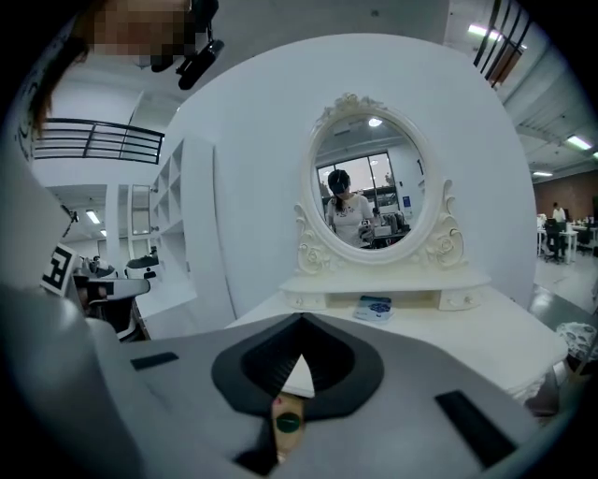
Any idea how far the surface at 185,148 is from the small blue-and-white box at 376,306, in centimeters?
138.7 cm
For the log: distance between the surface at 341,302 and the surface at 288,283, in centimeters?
22.6 cm
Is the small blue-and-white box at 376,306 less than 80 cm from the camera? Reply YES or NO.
YES
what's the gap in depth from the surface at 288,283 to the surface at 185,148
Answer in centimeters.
13.2 cm
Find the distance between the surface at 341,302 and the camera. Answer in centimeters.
51.0 cm
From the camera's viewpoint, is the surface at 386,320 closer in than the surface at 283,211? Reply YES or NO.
YES
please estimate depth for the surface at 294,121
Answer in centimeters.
58.4 cm
